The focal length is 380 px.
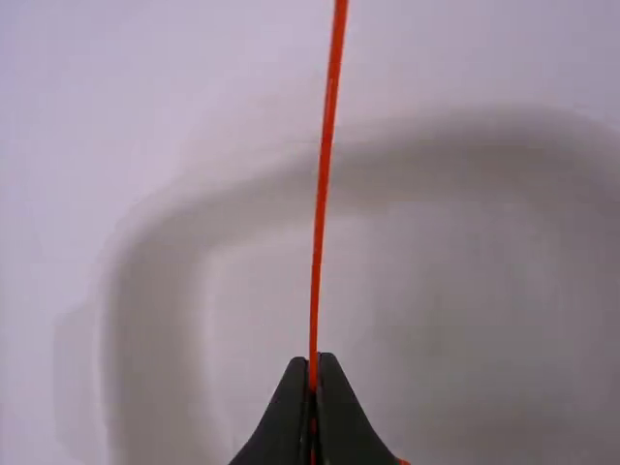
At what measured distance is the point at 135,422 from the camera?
0.153 m

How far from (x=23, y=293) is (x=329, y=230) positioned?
205 millimetres

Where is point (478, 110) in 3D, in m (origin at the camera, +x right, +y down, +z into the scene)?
(0.066, -0.050, 0.149)

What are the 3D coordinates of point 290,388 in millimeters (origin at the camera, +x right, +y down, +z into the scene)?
(-4, 30, 74)

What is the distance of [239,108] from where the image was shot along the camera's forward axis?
0.190m

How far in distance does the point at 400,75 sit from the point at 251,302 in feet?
0.395

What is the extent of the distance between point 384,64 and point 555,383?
0.140 m

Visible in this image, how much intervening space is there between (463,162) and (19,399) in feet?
0.913

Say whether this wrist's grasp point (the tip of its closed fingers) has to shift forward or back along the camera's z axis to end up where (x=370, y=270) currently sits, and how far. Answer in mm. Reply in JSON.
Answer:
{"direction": "forward", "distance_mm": 62}

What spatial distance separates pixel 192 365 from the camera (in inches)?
7.11

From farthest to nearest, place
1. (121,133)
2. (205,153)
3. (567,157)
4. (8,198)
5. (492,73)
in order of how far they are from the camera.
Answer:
(8,198) → (121,133) → (205,153) → (492,73) → (567,157)

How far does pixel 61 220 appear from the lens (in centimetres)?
22.9

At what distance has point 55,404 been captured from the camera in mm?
217

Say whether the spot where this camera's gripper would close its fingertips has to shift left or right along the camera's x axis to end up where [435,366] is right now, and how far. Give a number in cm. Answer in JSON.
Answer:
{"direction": "right", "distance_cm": 4.7}

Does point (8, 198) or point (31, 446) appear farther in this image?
point (8, 198)

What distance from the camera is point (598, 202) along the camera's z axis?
12.0 centimetres

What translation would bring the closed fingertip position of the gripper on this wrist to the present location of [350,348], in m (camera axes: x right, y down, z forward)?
(0.015, 0.011, 0.062)

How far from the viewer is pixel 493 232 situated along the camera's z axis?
0.458 ft

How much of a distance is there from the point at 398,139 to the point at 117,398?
145 mm

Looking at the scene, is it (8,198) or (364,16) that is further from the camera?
(8,198)

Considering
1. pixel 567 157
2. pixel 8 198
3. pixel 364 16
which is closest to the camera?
pixel 567 157

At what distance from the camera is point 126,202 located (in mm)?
212

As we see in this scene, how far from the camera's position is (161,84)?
0.210 meters

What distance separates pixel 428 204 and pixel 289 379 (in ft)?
0.310

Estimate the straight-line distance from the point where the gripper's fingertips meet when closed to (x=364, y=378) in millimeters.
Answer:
67

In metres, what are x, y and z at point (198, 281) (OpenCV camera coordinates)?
(-0.055, 0.022, 0.185)
